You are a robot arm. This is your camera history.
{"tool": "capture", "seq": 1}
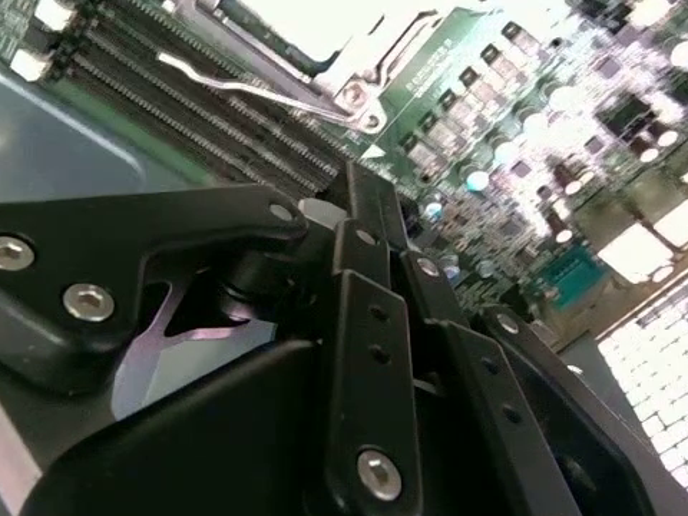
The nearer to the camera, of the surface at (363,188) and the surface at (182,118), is the surface at (363,188).
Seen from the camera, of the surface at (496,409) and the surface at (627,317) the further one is the surface at (627,317).
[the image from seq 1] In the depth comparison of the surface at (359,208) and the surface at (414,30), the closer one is the surface at (359,208).
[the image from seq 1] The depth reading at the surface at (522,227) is 0.239 metres.
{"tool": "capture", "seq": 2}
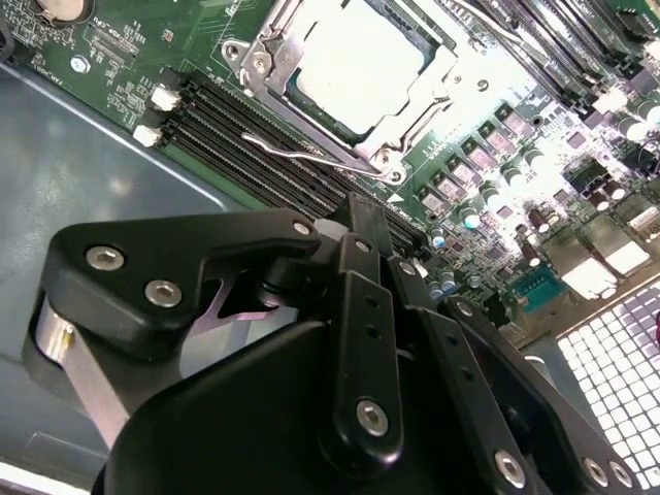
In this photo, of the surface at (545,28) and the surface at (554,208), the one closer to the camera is the surface at (545,28).
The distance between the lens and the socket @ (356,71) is 0.171 metres.
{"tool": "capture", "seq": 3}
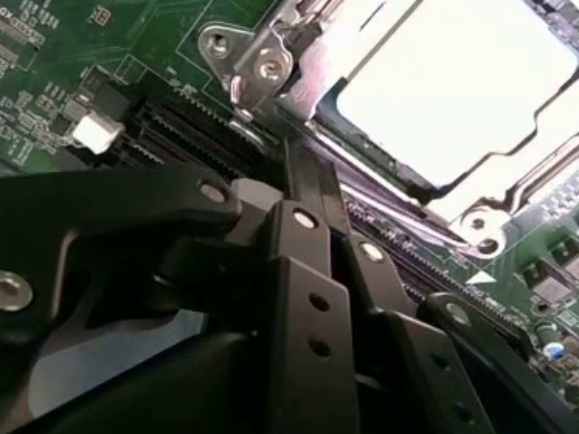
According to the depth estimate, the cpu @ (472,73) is 0.142 metres from the camera.
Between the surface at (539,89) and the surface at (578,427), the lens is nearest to the surface at (578,427).
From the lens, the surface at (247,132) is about 0.158 metres away.
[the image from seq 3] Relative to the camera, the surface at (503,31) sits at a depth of 0.136 metres.
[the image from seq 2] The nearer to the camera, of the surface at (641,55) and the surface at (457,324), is the surface at (457,324).
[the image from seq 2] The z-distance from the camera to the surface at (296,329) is 0.087 metres.
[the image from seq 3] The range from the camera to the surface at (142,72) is 0.149 metres.
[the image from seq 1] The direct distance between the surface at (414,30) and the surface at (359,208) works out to 0.084 metres.
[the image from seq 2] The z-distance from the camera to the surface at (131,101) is 0.191 metres.
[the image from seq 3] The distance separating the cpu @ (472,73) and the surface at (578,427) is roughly 0.078 metres.
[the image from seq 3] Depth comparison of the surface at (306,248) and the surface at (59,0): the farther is the surface at (59,0).
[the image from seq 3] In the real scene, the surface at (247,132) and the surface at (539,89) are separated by 0.070 metres, point to point.
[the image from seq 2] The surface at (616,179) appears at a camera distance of 0.200 metres.
